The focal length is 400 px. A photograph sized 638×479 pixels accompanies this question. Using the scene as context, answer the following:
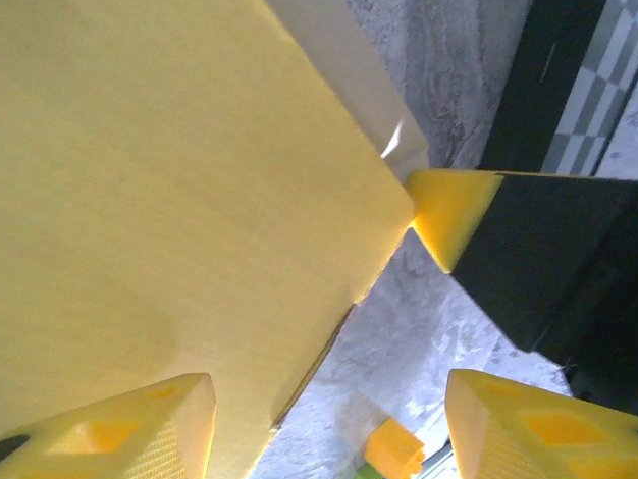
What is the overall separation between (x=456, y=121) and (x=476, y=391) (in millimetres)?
196

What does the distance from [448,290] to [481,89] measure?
17.0 cm

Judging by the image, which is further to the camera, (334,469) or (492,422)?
(334,469)

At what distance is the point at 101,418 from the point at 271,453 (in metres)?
0.194

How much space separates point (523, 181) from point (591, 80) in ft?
0.676

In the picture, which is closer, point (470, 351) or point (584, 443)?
point (584, 443)

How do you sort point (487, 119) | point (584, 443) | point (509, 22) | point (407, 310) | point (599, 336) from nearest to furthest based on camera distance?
point (584, 443) < point (599, 336) < point (509, 22) < point (487, 119) < point (407, 310)

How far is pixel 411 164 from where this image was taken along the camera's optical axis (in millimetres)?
151

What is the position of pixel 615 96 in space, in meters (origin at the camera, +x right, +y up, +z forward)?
(0.241, 0.117, 0.321)

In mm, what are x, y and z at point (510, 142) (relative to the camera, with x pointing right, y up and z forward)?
(129, 66, 268)

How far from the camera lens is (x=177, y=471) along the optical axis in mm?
73

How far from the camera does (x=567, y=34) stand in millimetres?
235

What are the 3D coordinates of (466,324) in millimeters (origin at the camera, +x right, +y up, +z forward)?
(159, -92, 428)

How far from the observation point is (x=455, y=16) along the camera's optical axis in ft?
0.643

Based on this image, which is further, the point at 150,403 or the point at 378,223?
the point at 378,223

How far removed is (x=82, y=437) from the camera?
0.068 m

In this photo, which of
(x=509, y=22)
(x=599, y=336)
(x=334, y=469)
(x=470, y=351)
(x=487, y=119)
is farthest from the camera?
(x=470, y=351)

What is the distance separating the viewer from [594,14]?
0.738 feet

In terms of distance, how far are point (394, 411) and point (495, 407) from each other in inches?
13.05

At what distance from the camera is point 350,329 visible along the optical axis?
0.809ft

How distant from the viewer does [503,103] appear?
267 mm

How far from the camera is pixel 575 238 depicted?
0.362 feet

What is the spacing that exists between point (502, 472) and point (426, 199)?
93 mm
